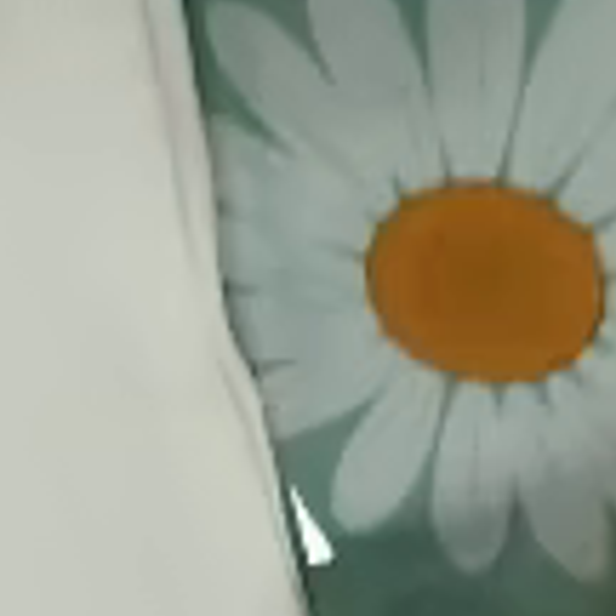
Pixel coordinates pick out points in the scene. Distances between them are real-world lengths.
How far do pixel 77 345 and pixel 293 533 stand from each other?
2.23 inches

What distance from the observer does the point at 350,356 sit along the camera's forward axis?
0.232 m

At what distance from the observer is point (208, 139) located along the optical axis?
22.1 centimetres

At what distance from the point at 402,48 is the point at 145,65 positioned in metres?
0.044

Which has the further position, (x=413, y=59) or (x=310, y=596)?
(x=310, y=596)

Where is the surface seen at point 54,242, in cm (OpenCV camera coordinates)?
(-4.7, -1.2, 24.1)

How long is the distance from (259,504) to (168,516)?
22mm

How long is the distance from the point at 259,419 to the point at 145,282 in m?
0.033

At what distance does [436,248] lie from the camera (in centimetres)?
21.6

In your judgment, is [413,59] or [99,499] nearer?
[413,59]

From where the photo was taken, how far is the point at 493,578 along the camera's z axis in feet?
0.809

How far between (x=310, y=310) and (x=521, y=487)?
0.049 meters

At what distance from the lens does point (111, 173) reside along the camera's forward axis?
0.231 meters

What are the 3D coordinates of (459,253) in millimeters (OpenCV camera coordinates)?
(24, -9, 216)

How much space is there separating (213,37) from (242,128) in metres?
0.015

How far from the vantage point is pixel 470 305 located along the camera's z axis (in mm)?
220

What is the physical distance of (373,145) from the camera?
8.31 inches

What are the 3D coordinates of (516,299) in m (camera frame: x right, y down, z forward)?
(0.034, -0.001, 0.217)

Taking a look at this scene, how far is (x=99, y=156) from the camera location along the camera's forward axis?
0.754 feet

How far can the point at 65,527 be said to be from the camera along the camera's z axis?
0.274m
